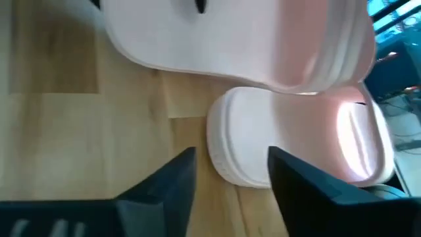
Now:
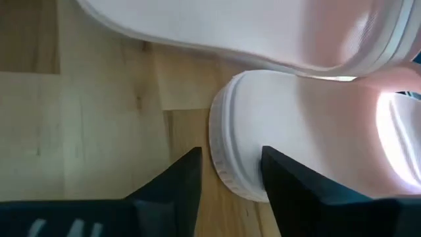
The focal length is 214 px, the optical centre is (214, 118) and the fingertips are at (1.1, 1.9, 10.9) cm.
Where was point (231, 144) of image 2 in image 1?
[226, 143]
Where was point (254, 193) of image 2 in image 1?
[242, 178]
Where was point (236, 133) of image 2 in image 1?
[230, 135]
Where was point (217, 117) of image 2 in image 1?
[215, 123]
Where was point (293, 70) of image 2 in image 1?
[267, 88]
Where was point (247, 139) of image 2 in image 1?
[237, 139]
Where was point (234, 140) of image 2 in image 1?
[228, 140]
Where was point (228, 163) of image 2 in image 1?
[224, 156]
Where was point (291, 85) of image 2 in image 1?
[268, 99]
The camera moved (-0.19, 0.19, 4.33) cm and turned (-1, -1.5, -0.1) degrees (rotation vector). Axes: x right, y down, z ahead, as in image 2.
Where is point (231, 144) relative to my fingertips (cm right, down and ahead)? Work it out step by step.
Match in image 1: (226, 143)
Lens distortion: small
With the camera's turn undone = (226, 143) rotated by (1, 1.5, 0.1) degrees = (232, 139)
Disparity in y = 139 − 144 = -5 px, too small to triangulate
Estimated depth ≈ 10.8 cm
Right of the camera = (x − centre x) × depth ÷ focal length = (231 − 214) × 10.8 ÷ 214 = 0.9 cm
Down from the camera = (y − centre y) × depth ÷ focal length = (144 − 118) × 10.8 ÷ 214 = 1.3 cm
Offset = (right, down, depth) − fingertips = (0.9, 1.3, 10.8) − (1.1, 1.9, 10.9) = (-0.2, -0.6, -0.1) cm
Between the fingers? yes
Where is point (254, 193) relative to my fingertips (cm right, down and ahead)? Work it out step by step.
Match in image 1: (242, 178)
Lens distortion: small
With the camera's turn undone = (242, 178) rotated by (1, 1.5, 0.1) degrees = (247, 174)
Disparity in y = 174 − 193 = -19 px
Pixels from centre = 174 − 118 = 56 px
Depth = (focal length × move down − pixels from centre × move ahead) ÷ disparity = (214 × 0.19 − 56 × 4.33) ÷ (-19) = (40.66 − 242.48) ÷ (-19) = -201.82 ÷ (-19) = 10.6 cm
Right of the camera = (x − centre x) × depth ÷ focal length = (254 − 214) × 10.6 ÷ 214 = 2.0 cm
Down from the camera = (y − centre y) × depth ÷ focal length = (193 − 118) × 10.6 ÷ 214 = 3.7 cm
Offset = (right, down, depth) − fingertips = (2.0, 3.7, 10.6) − (1.1, 1.9, 10.9) = (0.9, 1.8, -0.3) cm
Between the fingers? maybe
